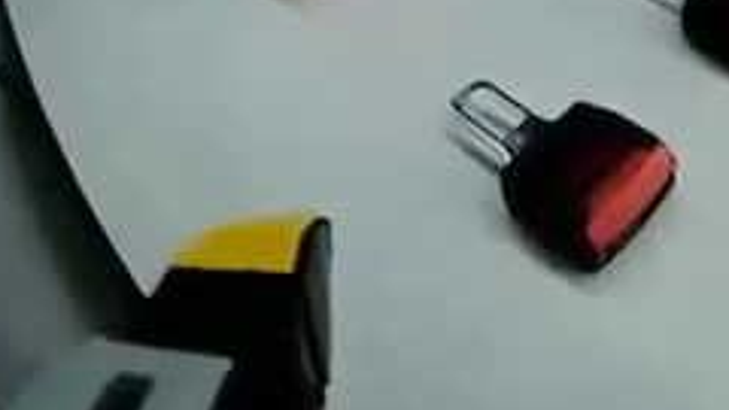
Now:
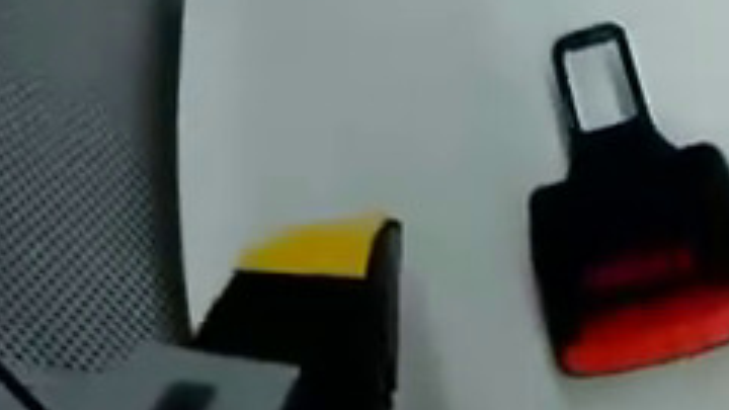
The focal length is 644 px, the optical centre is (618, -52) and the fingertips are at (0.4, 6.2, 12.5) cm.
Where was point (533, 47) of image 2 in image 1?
[421, 123]
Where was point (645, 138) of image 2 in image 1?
[539, 120]
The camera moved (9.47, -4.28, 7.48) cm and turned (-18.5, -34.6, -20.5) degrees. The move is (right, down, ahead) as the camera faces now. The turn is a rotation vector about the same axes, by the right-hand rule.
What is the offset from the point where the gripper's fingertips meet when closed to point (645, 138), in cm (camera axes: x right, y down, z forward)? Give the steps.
In image 1: (539, 120)
Lens distortion: small
Without the rotation = (539, 120) rotated by (18.5, 34.6, 20.5) degrees = (922, -54)
Shift in x = 922 - 645 = 277 px
Pixels from centre = 922 - 618 = 304 px
Depth = (focal length × move right - pixels from centre × move ahead) / shift = (644 × 9.47 - 304 × 7.48) / 277 = (6098.68 - 2273.92) / 277 = 3824.76 / 277 = 13.8 cm
Right of the camera = (x - centre x) × depth / focal length = (645 - 618) × 13.8 / 644 = 0.6 cm
Down from the camera = (y - centre y) × depth / focal length = (138 - (-52)) × 13.8 / 644 = 4.1 cm
Offset = (right, down, depth) - fingertips = (0.6, 4.1, 13.8) - (0.4, 6.2, 12.5) = (0.2, -2.1, 1.3) cm
Between the fingers? no
